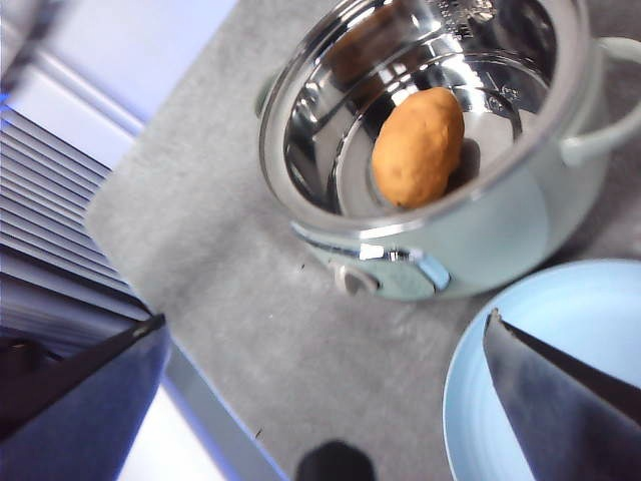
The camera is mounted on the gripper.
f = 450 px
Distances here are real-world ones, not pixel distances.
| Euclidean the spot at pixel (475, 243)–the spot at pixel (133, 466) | 16.9 inches. |
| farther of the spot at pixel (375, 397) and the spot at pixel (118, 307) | The spot at pixel (118, 307). |
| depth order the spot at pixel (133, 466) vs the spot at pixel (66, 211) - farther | The spot at pixel (66, 211). |
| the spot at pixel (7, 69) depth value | 44.6 inches. |
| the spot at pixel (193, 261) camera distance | 22.1 inches. |
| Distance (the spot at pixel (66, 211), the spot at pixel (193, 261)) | 40.0 inches. |
